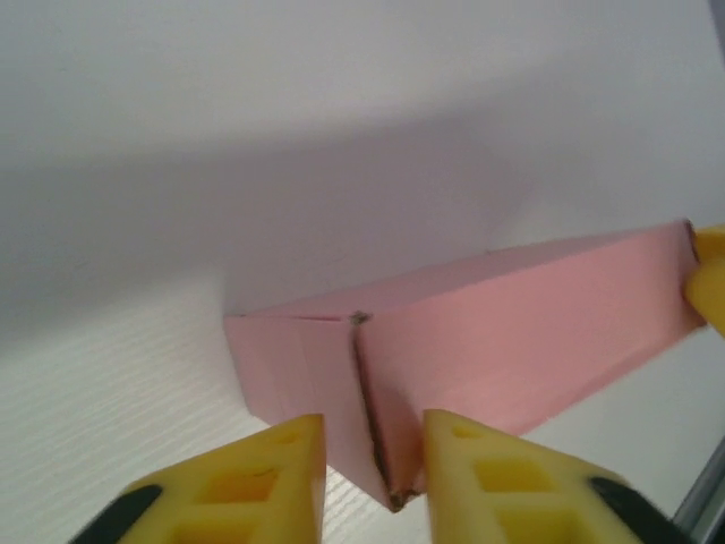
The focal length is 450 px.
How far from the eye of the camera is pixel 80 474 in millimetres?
146

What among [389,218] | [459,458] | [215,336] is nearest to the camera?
[459,458]

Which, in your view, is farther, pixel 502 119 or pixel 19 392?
pixel 502 119

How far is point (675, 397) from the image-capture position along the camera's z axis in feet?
1.136

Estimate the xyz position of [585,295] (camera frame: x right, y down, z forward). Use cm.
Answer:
(6.7, 0.7, 13.2)

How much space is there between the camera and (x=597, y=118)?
32.3cm

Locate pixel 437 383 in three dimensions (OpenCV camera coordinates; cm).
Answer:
(1.8, 2.5, 10.1)

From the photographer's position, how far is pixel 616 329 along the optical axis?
14.0 cm

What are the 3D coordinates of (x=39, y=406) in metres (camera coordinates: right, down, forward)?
(-0.104, 0.043, 0.142)

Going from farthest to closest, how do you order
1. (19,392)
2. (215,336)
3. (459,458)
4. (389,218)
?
(389,218) → (215,336) → (19,392) → (459,458)

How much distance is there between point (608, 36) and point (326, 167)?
0.283 m

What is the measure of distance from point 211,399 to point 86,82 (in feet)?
0.406

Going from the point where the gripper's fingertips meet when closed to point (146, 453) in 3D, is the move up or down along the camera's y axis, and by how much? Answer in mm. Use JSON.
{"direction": "down", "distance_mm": 30}

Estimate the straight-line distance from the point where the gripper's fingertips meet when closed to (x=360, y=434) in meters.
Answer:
0.003

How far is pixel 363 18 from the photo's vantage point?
22.2 cm

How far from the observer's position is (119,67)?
0.163m

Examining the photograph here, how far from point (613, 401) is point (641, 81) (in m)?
0.260

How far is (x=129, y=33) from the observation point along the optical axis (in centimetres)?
16.5

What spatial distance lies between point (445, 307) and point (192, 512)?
6.7 cm

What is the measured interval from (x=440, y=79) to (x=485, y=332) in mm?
183

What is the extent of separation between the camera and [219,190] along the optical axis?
0.583 ft

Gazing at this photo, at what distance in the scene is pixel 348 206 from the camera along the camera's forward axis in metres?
0.208

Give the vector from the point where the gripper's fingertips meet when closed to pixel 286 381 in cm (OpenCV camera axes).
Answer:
(-2.3, -0.3, 3.4)

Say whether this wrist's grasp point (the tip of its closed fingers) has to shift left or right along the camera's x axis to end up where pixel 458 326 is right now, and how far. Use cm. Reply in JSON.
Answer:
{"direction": "right", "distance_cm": 2.1}

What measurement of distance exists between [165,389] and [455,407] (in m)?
0.110

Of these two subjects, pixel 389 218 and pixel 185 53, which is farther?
pixel 389 218

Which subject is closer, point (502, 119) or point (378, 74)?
point (378, 74)
